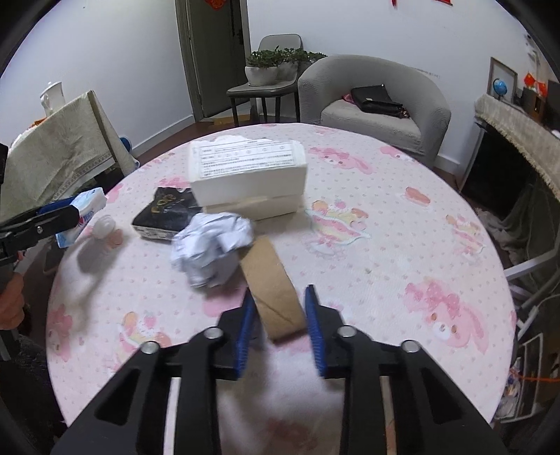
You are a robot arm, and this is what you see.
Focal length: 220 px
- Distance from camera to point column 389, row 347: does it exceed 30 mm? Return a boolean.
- true
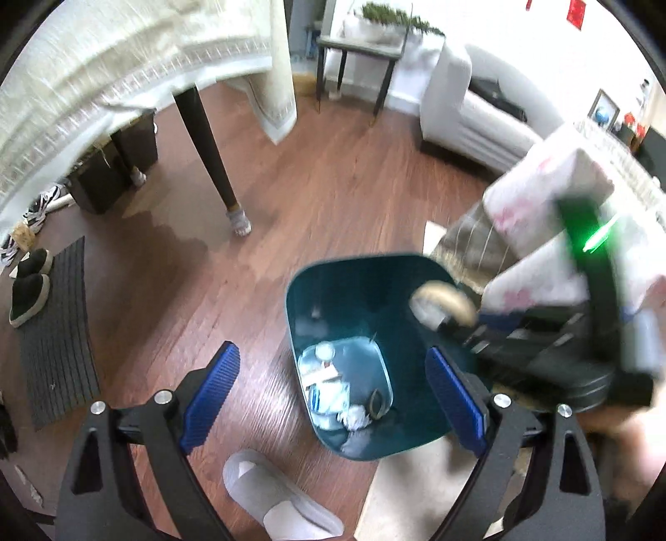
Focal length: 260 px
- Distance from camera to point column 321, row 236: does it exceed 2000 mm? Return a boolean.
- false
